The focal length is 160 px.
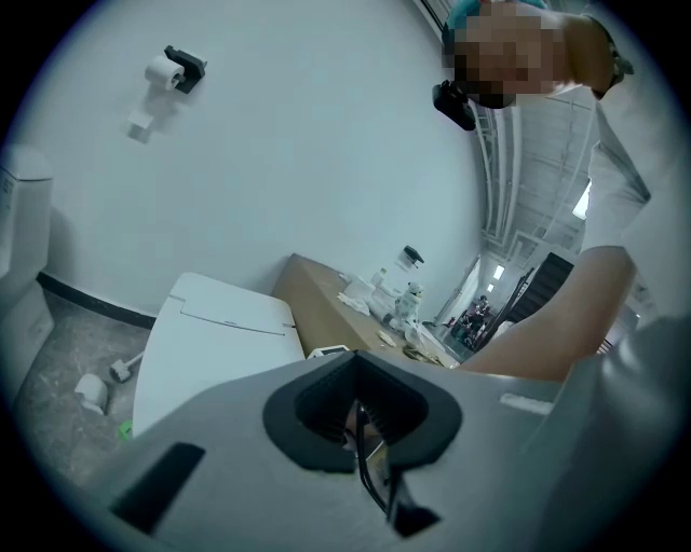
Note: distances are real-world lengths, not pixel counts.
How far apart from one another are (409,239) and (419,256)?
0.173 m

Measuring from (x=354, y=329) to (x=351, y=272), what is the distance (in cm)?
70.8

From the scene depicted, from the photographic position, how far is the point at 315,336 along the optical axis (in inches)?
19.41

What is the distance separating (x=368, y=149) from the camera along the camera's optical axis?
746 mm

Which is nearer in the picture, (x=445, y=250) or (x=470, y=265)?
(x=445, y=250)

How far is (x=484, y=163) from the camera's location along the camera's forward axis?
1411mm

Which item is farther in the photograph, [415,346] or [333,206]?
[333,206]

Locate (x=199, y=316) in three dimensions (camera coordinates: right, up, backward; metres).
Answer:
(-0.388, -0.111, -0.327)

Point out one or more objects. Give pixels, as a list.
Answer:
- paper-roll holder (188,71)

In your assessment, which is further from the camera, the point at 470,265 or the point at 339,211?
the point at 470,265

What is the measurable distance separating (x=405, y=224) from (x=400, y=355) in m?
1.018

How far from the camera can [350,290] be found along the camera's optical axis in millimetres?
708

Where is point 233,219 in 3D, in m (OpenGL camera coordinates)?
(-0.479, 0.224, -0.576)

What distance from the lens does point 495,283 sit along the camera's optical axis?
12.368 ft

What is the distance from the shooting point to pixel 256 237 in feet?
2.193

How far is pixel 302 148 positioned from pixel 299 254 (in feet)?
1.670

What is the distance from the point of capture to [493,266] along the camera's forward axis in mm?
3496

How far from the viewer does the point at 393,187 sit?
3.170ft
